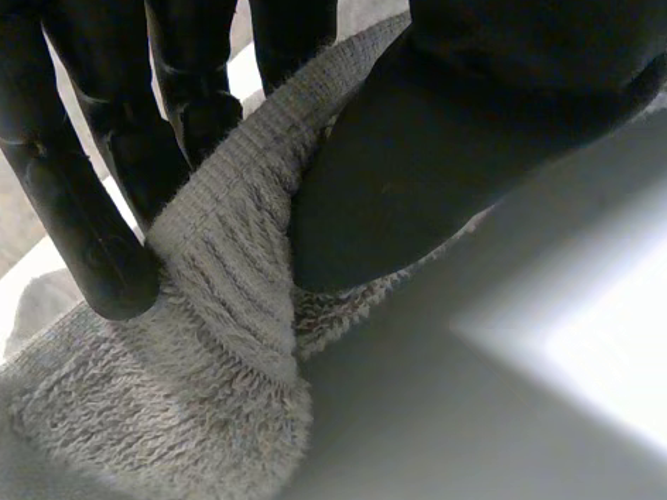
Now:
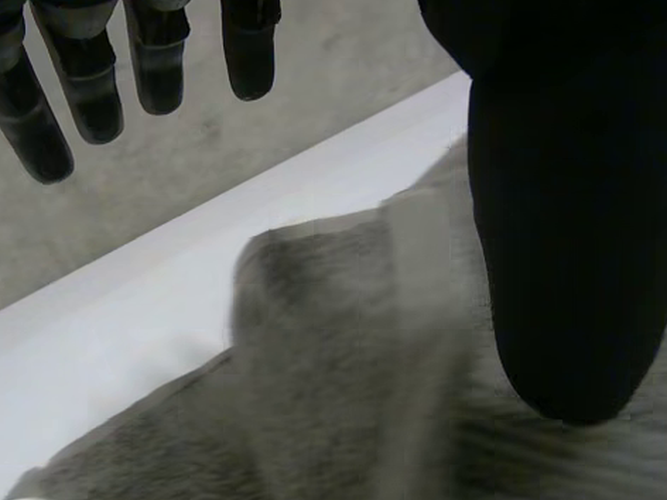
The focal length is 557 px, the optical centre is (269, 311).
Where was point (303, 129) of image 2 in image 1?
out of view
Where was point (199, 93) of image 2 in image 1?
out of view
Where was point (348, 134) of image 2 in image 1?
out of view
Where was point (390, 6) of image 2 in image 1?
out of view
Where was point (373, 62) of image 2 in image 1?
out of view
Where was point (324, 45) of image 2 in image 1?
out of view
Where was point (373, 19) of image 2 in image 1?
out of view
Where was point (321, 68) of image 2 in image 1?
out of view
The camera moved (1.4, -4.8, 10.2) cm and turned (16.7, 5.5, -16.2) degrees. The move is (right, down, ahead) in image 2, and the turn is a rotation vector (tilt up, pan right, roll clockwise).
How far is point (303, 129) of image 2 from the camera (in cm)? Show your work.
Same point in image 1: out of view, so can't triangulate
Depth by eye ≈ 68.0 cm
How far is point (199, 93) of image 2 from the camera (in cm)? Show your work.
Same point in image 1: out of view, so can't triangulate
Depth by eye ≈ 62.0 cm
